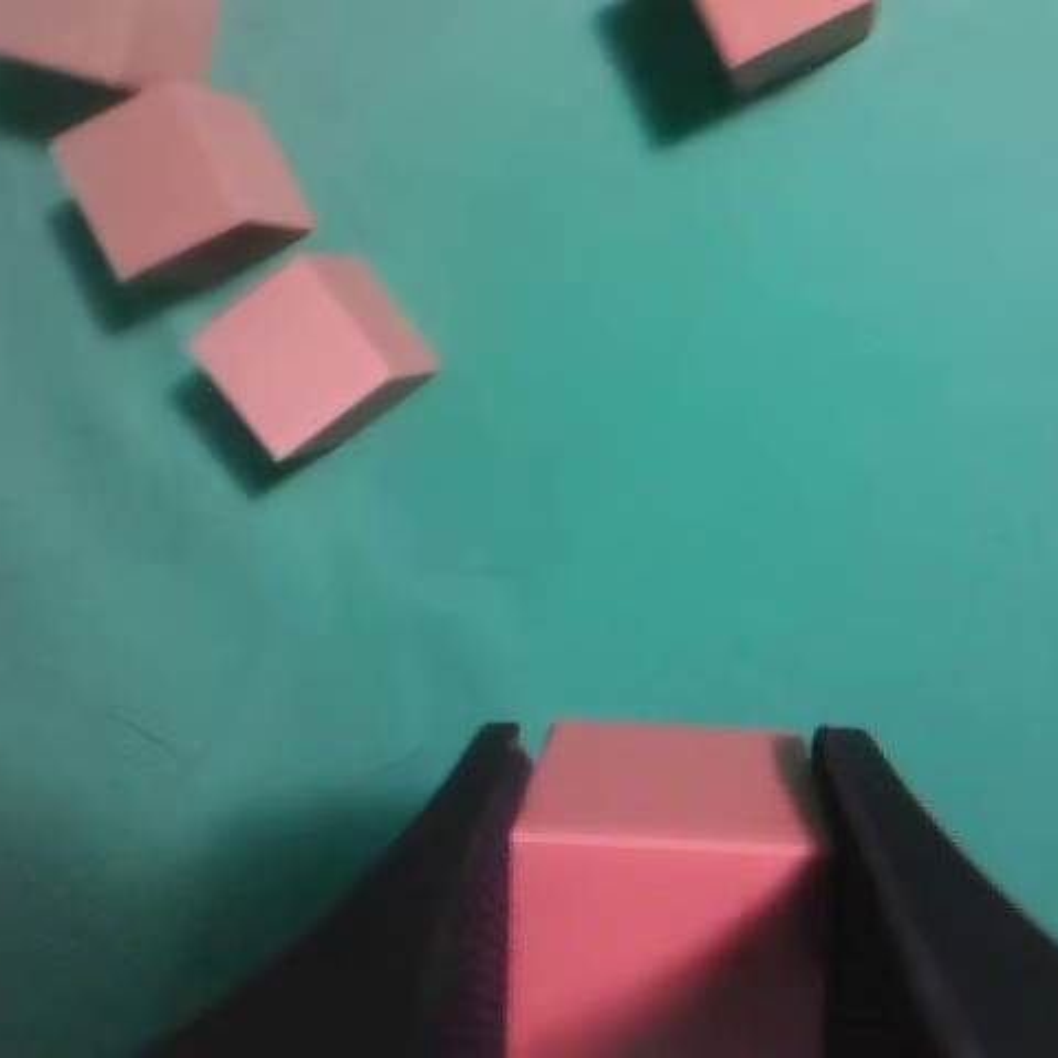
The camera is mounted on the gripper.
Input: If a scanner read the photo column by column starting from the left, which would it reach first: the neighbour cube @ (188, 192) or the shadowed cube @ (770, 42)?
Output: the neighbour cube
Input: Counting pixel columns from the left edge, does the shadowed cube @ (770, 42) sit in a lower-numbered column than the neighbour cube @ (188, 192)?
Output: no
